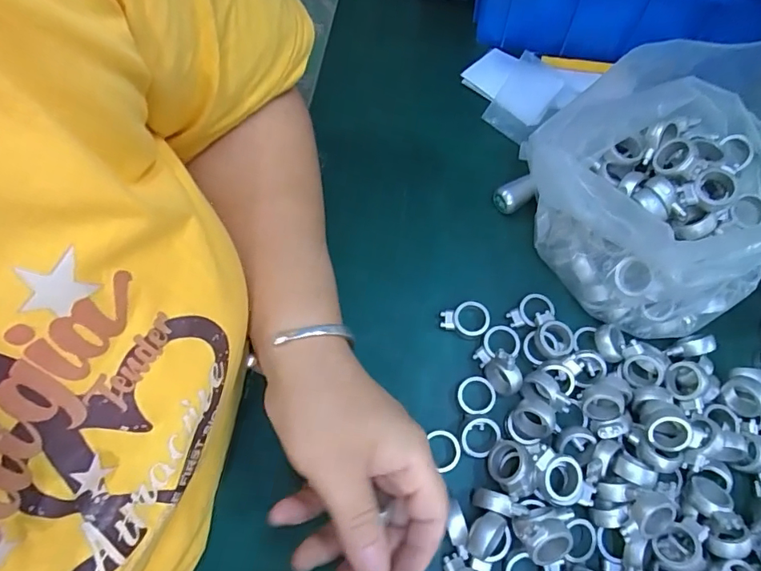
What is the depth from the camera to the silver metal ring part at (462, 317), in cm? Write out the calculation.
Opposite edges: (439, 319), (490, 319)
Actual span across the line of sight ≈ 3.6 cm
Span in pixels = 490 - 439 = 51 px
Focal length ≈ 470 px
Distance from the camera = focal length × actual span / span in pixels = 470 × 3.6 / 51 = 33.2 cm
